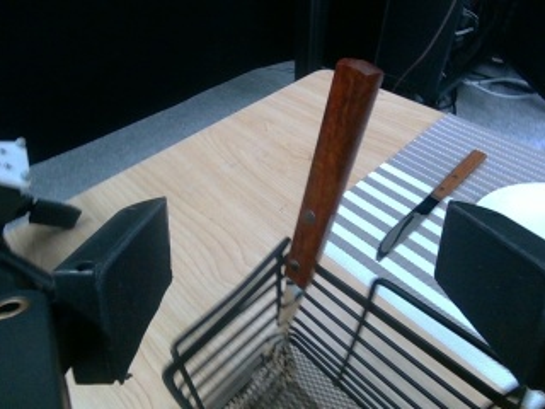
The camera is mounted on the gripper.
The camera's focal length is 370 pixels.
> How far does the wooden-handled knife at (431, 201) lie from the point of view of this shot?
0.377 m
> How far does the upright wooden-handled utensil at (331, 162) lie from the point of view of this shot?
0.138 m
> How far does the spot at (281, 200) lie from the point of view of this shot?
0.386 m
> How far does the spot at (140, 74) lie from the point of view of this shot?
1.176 m
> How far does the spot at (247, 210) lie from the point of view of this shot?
0.378 m
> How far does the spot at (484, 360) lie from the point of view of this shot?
0.266 m
